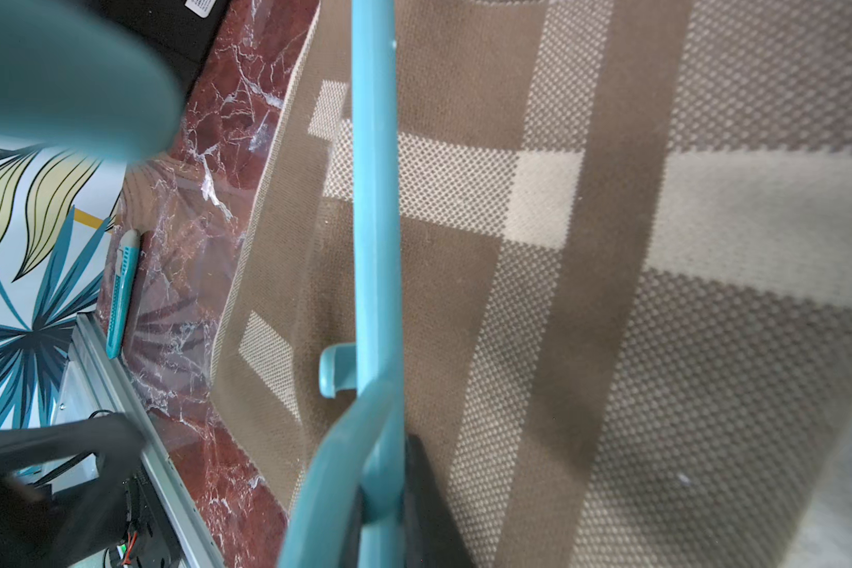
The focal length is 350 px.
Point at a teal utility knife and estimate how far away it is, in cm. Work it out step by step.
Pixel: (123, 293)
Edges: (109, 358), (133, 229)
Span in pixels = sqrt((133 - 109)**2 + (358 - 229)**2) = 131 px
Real span ~ 16.0 cm
Distance from the camera = focal length * real span / span in pixels = 350 * 16.0 / 131 = 42.7 cm
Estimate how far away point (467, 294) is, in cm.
14.0
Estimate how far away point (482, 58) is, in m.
0.142
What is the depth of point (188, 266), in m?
0.359
